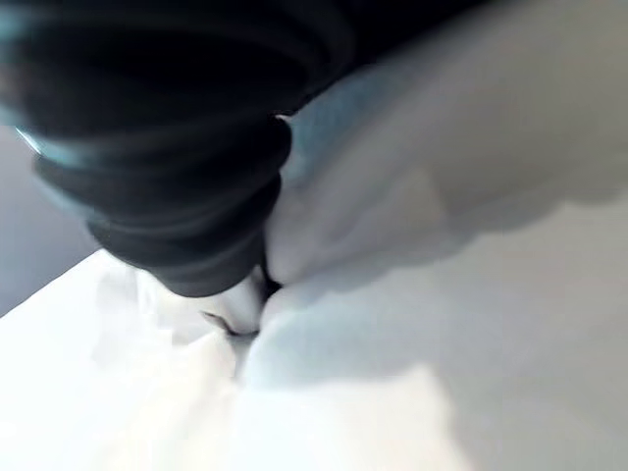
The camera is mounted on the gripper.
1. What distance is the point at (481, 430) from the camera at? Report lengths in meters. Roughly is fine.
0.10 meters
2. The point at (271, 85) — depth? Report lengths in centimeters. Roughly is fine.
6 centimeters
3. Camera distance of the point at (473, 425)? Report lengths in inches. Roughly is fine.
4 inches
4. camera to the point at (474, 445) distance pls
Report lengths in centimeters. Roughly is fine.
10 centimeters
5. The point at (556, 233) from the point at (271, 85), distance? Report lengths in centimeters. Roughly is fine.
12 centimeters
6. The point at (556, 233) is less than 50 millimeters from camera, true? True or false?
false
